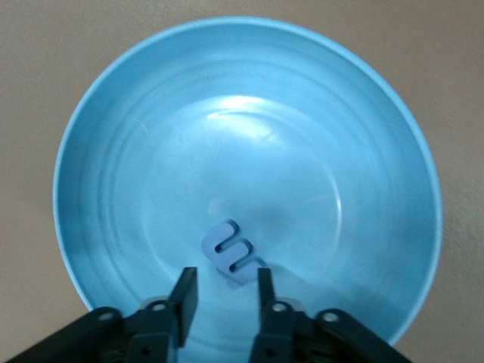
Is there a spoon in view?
No, there is no spoon in view.
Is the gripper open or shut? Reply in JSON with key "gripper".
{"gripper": "open"}
Estimate the gripper-frame move that brings the fingertips to the pale blue letter located at column 234, row 253. Report lengths in cm. Round it. Spell it out.
Right: zero centimetres, up: two centimetres, forward: one centimetre.
The plate located at column 363, row 137 left of the gripper?
No.
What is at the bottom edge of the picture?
Black gripper fingers
